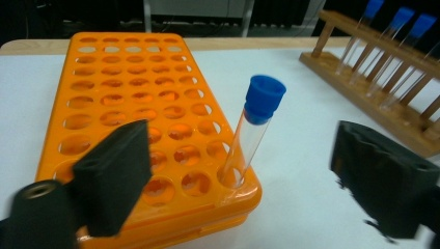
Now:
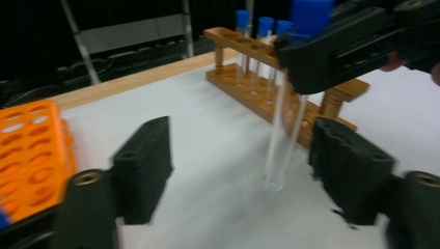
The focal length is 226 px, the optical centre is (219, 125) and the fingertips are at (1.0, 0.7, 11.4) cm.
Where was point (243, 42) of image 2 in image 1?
[362, 30]
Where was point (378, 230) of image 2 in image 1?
out of view
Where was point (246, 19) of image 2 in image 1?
[377, 7]
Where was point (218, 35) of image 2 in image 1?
[333, 18]
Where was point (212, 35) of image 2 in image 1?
[325, 17]
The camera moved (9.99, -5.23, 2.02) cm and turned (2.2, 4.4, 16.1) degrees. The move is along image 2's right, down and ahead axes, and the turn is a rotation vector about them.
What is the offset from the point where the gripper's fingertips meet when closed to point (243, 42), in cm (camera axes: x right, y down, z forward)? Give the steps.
Match in image 1: (362, 30)
Lens distortion: small
With the camera's turn undone = (362, 30) rotated by (-2.2, -4.4, -16.1) degrees = (308, 12)
Parallax in x = 308 - 243 = 65 px
Pixels from centre = 308 - 219 = 89 px
Depth = (focal length * move right - pixels from centre * move ahead) / parallax = (226 * 9.99 - 89 * 2.02) / 65 = (2257.74 - 179.78) / 65 = 2077.96 / 65 = 32.0 cm
Right of the camera = (x - centre x) * depth / focal length = (243 - 219) * 32.0 / 226 = 3.4 cm
Down from the camera = (y - centre y) * depth / focal length = (42 - 125) * 32.0 / 226 = -11.8 cm
From the fingertips = (right, down, depth) - fingertips = (3.4, -11.8, 32.0) - (1.0, 0.7, 11.4) = (2.4, -12.5, 20.6) cm
Between the fingers? no
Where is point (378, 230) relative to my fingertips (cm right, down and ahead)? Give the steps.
Match in image 1: out of view, so can't triangulate
Estimated depth: about 19.3 cm
Right of the camera: about 13.7 cm
Down from the camera: about 9.1 cm
From the fingertips = (right, down, depth) - fingertips = (13.7, 9.1, 19.3) - (1.0, 0.7, 11.4) = (12.7, 8.4, 7.9) cm
Between the fingers? no
